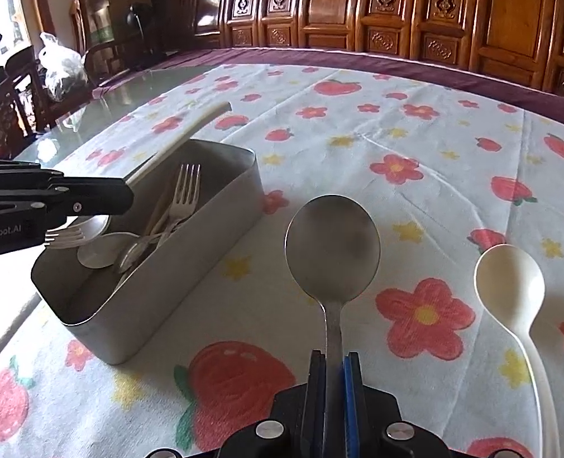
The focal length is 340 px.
Operator: what is distance between the point at (250, 273) and the point at (138, 237)
(Unit: cm)
Robot: The direct distance between the point at (250, 273) and the point at (138, 237) works out to 11.3 centimeters.
Operator: Depth of the point at (94, 171) from the viewer (cm)?
Robot: The camera sees the point at (94, 171) at a depth of 47.0 centimeters.
Operator: Can you tell how much farther the camera is from the point at (138, 237) than from the point at (139, 453) (cm)?
Robot: Along the optical axis, the point at (138, 237) is offset behind the point at (139, 453) by 12.3 centimeters.
Operator: Tell me the distance between the point at (322, 12) and the point at (301, 90). (Unit: cm)
Robot: The vector from the point at (322, 12) to the point at (301, 90) has a length of 93.1 centimeters.
